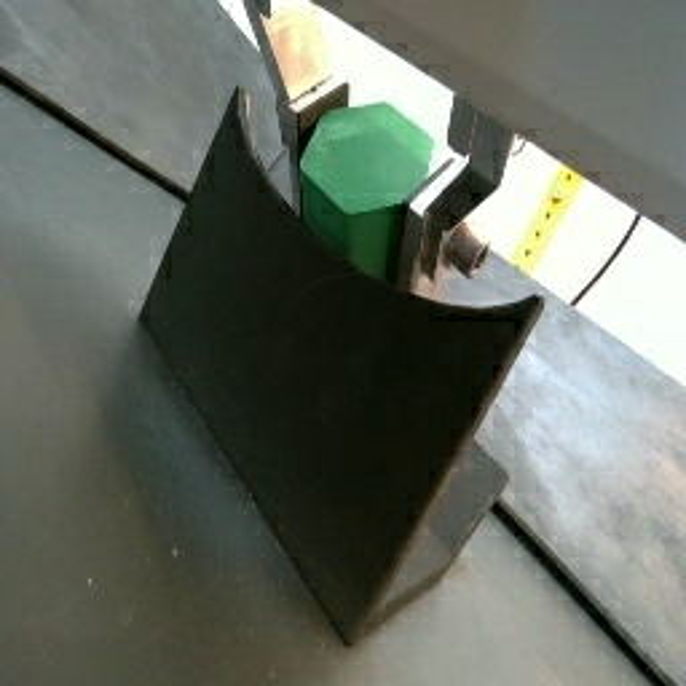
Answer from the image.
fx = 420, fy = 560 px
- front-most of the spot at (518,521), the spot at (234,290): The spot at (234,290)
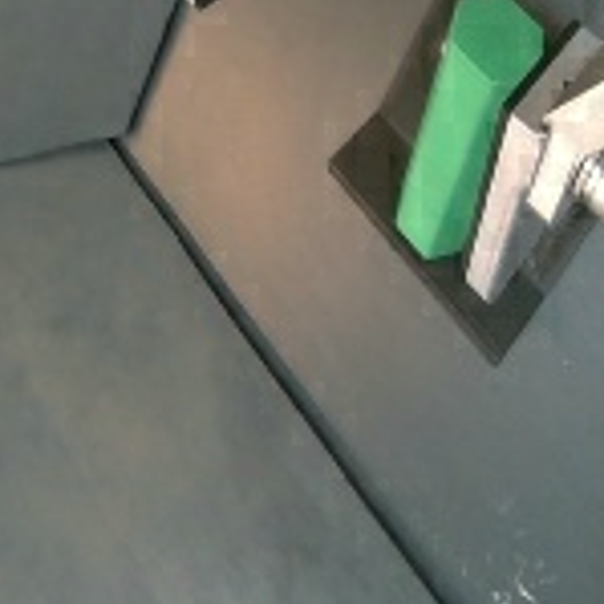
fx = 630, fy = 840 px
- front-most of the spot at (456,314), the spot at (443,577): The spot at (456,314)
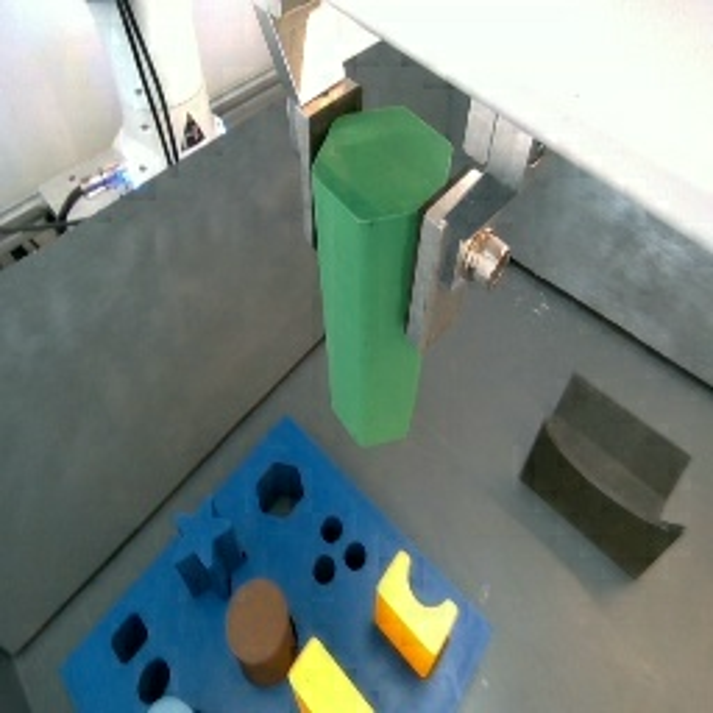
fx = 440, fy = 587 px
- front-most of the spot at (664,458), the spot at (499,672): The spot at (499,672)
